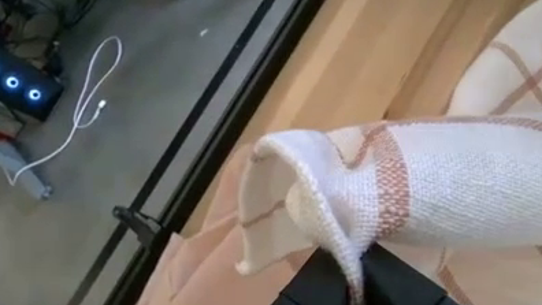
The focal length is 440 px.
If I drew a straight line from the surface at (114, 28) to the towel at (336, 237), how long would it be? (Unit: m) ~2.93 m
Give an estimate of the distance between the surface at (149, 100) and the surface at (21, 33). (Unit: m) ~1.72 m
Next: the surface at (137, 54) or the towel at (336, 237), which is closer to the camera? The towel at (336, 237)
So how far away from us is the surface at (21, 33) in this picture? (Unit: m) ~3.27 m
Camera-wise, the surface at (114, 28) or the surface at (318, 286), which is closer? The surface at (318, 286)
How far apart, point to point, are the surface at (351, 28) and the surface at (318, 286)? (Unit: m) ~0.41 m
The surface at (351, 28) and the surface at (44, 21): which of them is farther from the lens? The surface at (44, 21)
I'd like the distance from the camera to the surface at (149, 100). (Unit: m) ~2.17 m
